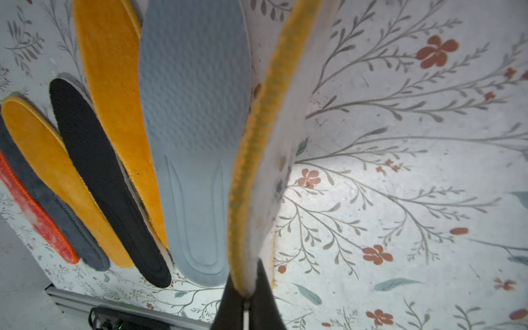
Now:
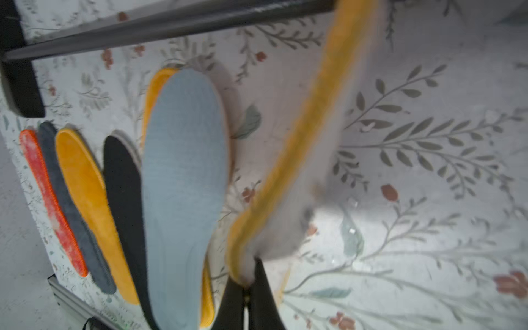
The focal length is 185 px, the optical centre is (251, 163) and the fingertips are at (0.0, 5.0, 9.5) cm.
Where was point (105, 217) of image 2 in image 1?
[75, 180]
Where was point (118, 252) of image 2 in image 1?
[97, 214]
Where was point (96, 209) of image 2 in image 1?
[64, 175]
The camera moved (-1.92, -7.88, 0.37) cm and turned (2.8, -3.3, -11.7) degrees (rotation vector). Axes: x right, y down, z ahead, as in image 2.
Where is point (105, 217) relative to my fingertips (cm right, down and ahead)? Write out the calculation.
In image 1: (75, 180)
Lens distortion: small
Corrected for the turn = (75, 180) rotated by (-2.8, 3.3, 11.7) degrees = (93, 155)
Disparity in y = 155 - 217 = -62 px
Pixels from centre = 155 - 163 = -8 px
Depth = (focal length * move down - pixels from centre * move ahead) / disparity = (185 * (-7.88) - (-8) * 0.37) / (-62) = (-1457.8 - (-2.96)) / (-62) = -1454.84 / (-62) = 23.5 cm
Right of the camera ≈ -18.6 cm
Down from the camera ≈ 6.4 cm
From the fingertips = (right, down, depth) - fingertips = (-18.6, 6.4, 23.5) - (0.0, 5.0, 9.5) = (-18.6, 1.4, 14.0) cm
Between the fingers? no
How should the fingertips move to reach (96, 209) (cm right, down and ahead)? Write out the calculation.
In image 1: (64, 175)
Lens distortion: small
Corrected for the turn = (64, 175) rotated by (-2.8, 3.3, 11.7) degrees = (85, 148)
Disparity in y = 148 - 209 = -61 px
Pixels from centre = 148 - 163 = -15 px
Depth = (focal length * move down - pixels from centre * move ahead) / disparity = (185 * (-7.88) - (-15) * 0.37) / (-61) = (-1457.8 - (-5.55)) / (-61) = -1452.25 / (-61) = 23.8 cm
Right of the camera ≈ -20.0 cm
Down from the camera ≈ 5.5 cm
From the fingertips = (right, down, depth) - fingertips = (-20.0, 5.5, 23.8) - (0.0, 5.0, 9.5) = (-20.0, 0.5, 14.3) cm
Between the fingers? no
